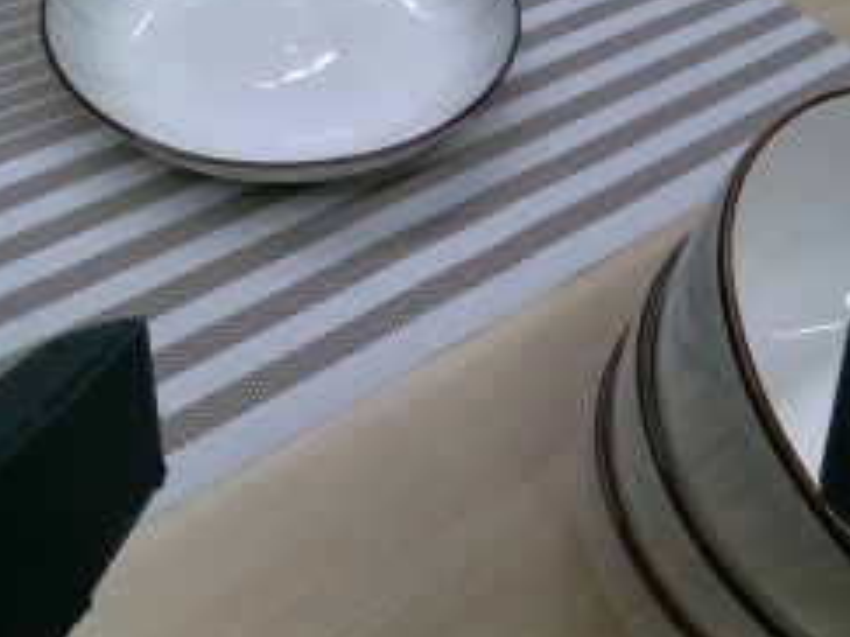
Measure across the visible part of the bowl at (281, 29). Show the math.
True size: about 17.4 cm
Edge pixels: (43, 38), (515, 38)
Size in the image = 515 - 43 = 472 px
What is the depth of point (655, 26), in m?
0.356
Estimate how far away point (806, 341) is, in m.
0.167
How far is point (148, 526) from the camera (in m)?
0.212
